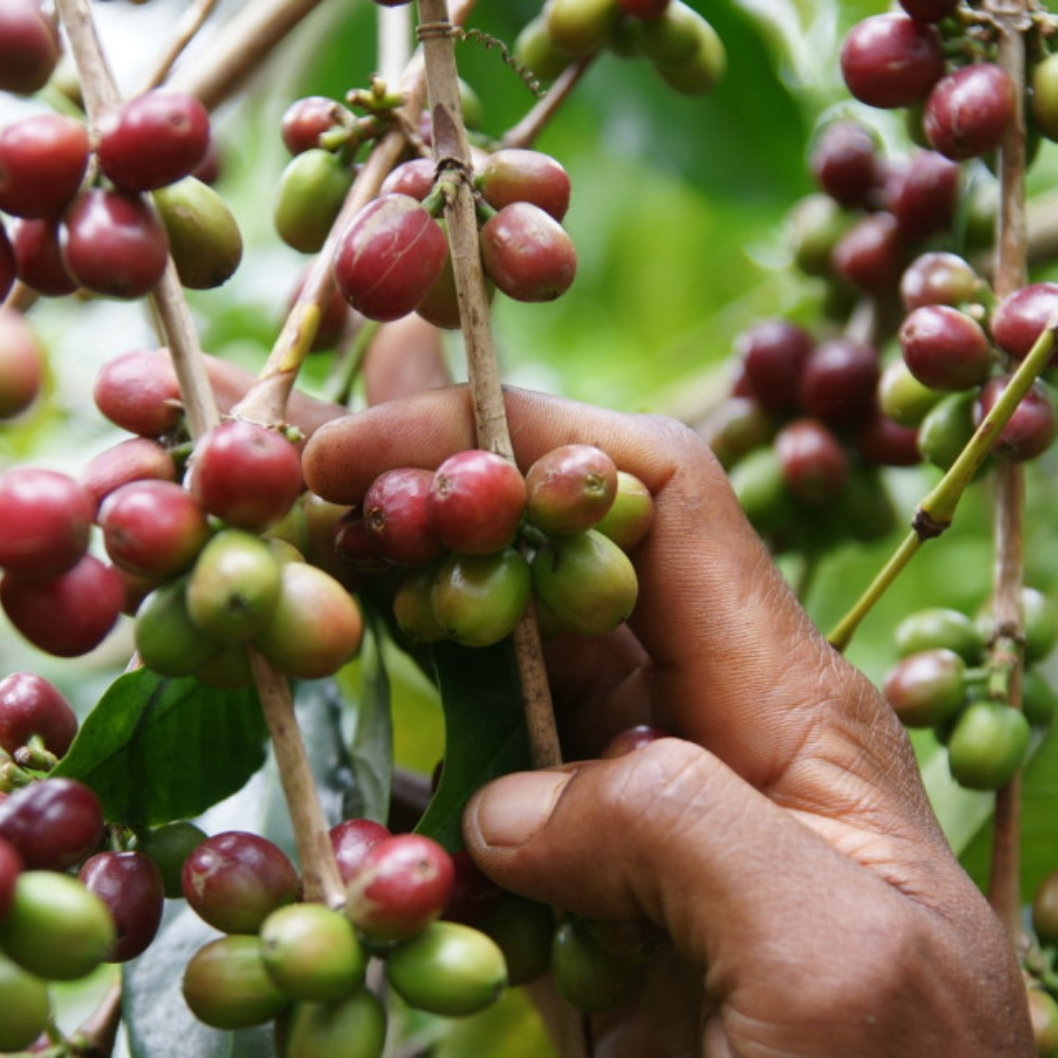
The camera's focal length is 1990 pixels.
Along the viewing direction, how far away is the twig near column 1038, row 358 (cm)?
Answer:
29.1 cm
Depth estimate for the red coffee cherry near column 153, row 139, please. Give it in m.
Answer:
0.239 m
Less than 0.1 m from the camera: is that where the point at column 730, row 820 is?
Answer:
no
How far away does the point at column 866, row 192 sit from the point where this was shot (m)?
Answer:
0.428 m
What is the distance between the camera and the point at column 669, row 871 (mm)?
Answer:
274 mm
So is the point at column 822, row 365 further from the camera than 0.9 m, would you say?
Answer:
no
